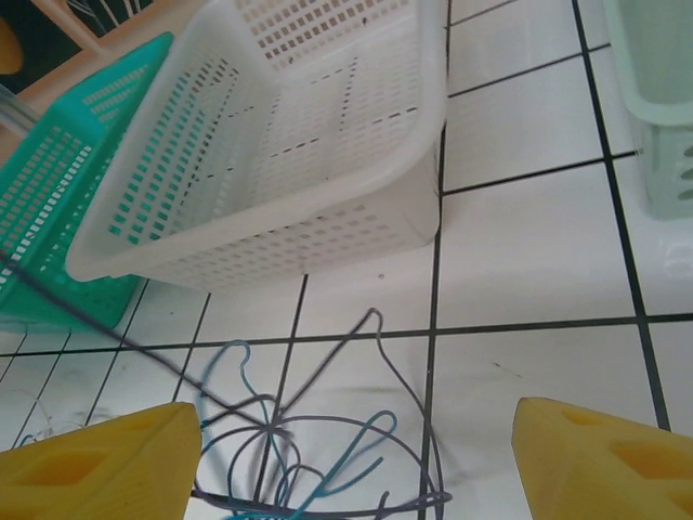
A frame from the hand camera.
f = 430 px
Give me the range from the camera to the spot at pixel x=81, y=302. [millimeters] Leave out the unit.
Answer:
369
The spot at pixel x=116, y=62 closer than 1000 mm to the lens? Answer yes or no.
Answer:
yes
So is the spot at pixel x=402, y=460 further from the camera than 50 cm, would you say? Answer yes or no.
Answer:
no
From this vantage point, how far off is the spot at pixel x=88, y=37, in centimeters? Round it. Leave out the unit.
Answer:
62
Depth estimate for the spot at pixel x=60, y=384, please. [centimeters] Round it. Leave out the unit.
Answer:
41
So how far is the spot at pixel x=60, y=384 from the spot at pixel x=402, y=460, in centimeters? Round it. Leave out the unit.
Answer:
36
